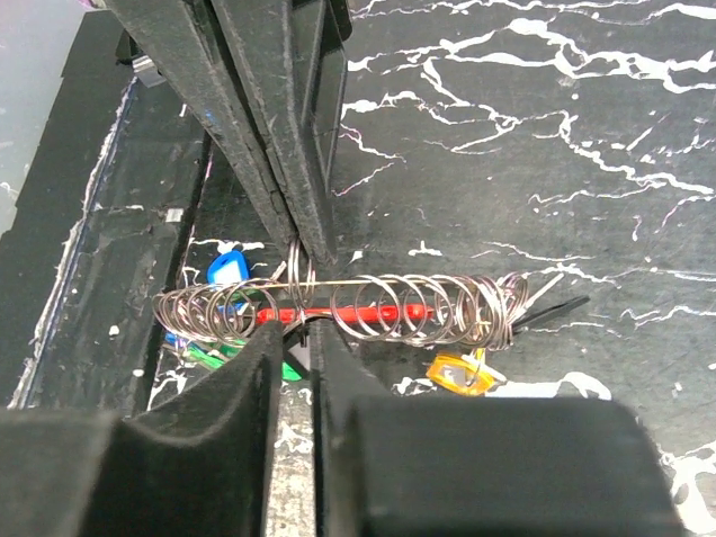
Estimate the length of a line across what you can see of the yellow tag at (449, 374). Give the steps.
Real size ≈ 2.7 cm
Edge pixels: (427, 376), (486, 372)
Size in the image = √((486 - 427)² + (376 - 372)²) = 59 px
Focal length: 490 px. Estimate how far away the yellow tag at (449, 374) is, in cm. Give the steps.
Depth = focal length · real size / size in the image = 490 · 2.7 / 59 = 22.4 cm
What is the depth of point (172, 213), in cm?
29.1
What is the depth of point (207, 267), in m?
0.270
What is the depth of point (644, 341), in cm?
21.7
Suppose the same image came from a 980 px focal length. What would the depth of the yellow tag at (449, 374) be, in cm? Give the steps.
Depth = focal length · real size / size in the image = 980 · 2.7 / 59 = 44.8 cm
